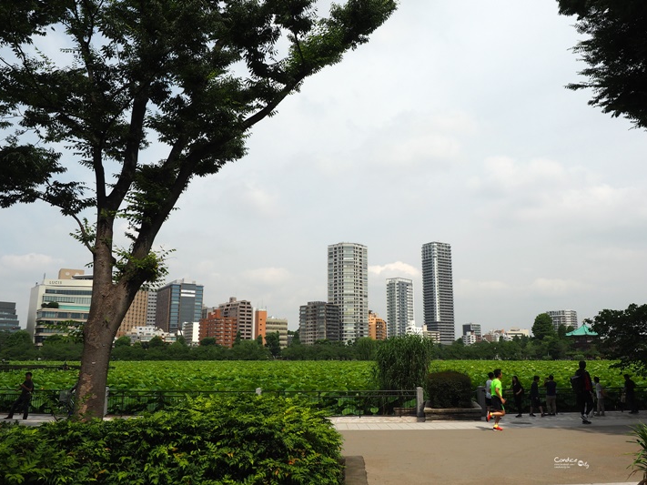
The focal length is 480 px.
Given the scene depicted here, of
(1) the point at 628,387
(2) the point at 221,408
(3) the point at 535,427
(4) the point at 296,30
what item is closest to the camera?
(2) the point at 221,408

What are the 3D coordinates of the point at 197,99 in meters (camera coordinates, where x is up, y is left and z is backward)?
(3.03, 2.66, -10.31)

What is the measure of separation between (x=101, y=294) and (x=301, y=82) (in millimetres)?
6166

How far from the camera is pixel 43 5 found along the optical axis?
974 centimetres

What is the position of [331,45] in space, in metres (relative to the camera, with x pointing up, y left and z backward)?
(4.29, -0.18, -10.52)

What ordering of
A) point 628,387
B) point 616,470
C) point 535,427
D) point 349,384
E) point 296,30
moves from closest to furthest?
1. point 616,470
2. point 296,30
3. point 535,427
4. point 628,387
5. point 349,384

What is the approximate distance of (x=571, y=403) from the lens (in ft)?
64.2

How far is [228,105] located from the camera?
10.8m

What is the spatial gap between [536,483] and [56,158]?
40.8ft

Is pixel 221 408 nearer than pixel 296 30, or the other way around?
pixel 221 408

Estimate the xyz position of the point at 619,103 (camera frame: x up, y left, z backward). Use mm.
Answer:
(2436, -5176, -8271)

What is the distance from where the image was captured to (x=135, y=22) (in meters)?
10.1

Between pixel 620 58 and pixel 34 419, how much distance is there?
20828mm

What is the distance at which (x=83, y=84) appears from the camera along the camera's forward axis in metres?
9.73

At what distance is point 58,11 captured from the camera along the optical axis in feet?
31.7

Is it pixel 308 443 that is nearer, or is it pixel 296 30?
pixel 308 443

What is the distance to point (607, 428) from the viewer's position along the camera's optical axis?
1390cm

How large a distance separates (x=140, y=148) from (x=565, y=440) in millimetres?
12543

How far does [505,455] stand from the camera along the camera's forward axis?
1002cm

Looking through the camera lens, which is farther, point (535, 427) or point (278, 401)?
point (535, 427)

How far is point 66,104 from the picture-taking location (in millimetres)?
9919

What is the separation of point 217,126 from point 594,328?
44.8 feet

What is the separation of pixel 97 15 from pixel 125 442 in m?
8.39
